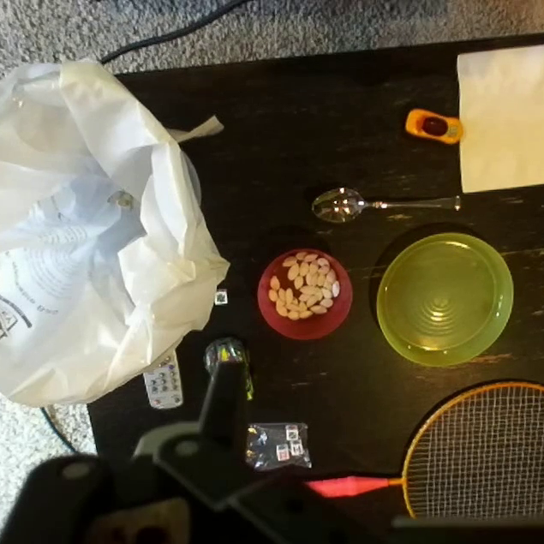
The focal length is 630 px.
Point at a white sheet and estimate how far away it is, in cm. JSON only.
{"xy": [523, 116], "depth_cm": 78.1}
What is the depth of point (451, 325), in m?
0.86
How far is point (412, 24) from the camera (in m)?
1.19
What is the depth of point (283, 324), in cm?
84.8
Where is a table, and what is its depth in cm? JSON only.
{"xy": [295, 104], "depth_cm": 76.9}
